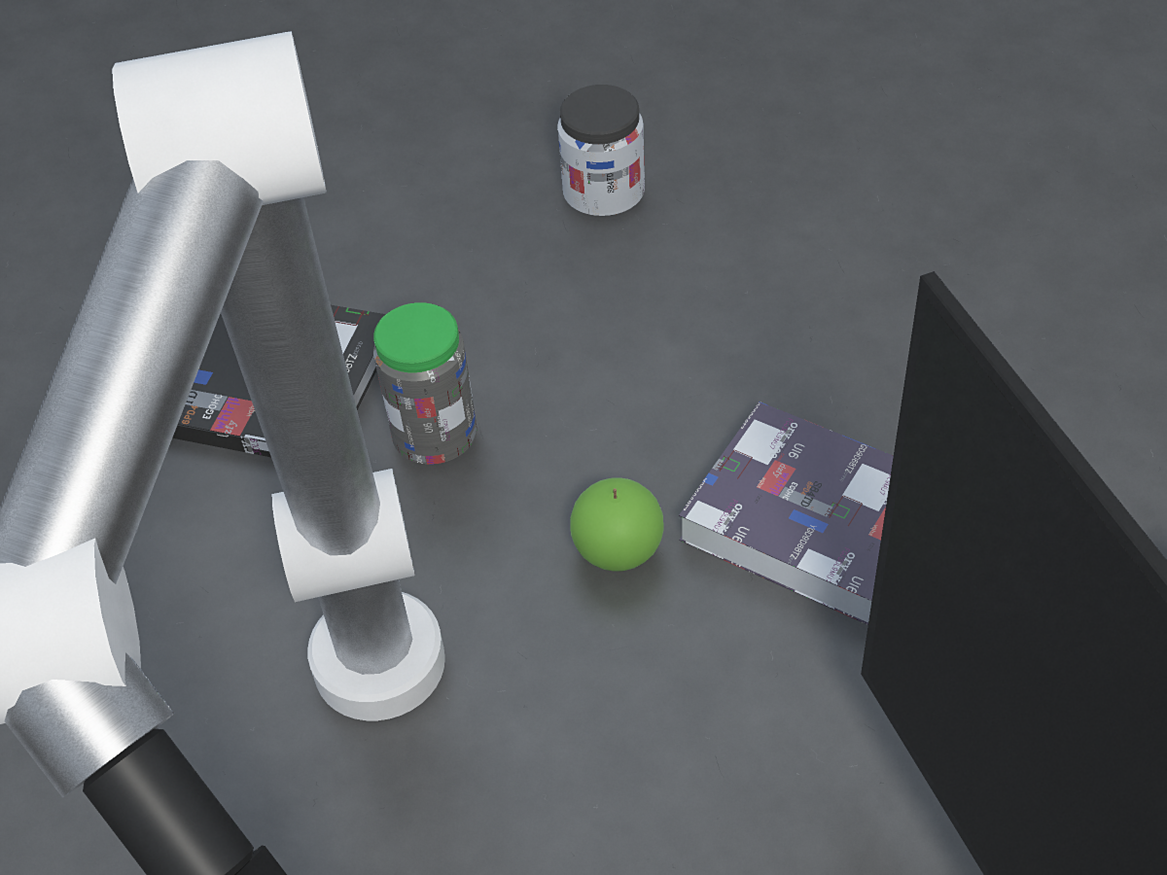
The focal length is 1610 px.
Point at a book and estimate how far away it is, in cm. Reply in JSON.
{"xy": [795, 509], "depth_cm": 127.9}
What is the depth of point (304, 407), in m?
0.925
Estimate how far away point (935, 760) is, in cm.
101.5
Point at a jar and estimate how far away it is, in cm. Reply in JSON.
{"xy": [601, 150], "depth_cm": 149.7}
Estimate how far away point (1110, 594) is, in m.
0.731
